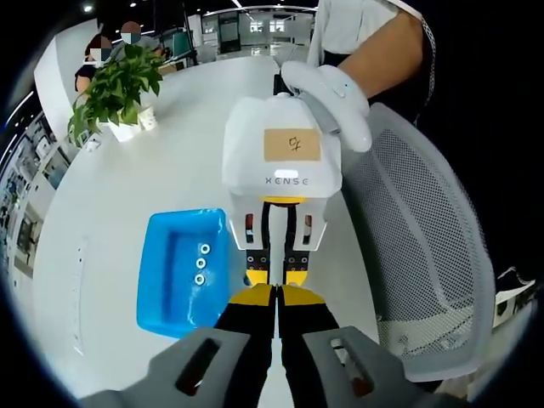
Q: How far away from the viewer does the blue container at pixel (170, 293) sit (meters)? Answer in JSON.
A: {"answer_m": 0.203}
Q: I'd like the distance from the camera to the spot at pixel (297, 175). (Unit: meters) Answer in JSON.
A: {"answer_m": 0.076}
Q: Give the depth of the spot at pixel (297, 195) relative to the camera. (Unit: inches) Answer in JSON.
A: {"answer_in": 3.2}
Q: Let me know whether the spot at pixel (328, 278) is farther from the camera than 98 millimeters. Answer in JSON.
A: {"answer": true}
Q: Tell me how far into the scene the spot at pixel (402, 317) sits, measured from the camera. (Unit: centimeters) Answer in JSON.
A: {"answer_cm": 17.0}
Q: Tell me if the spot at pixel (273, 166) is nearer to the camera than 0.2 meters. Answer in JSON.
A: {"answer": true}
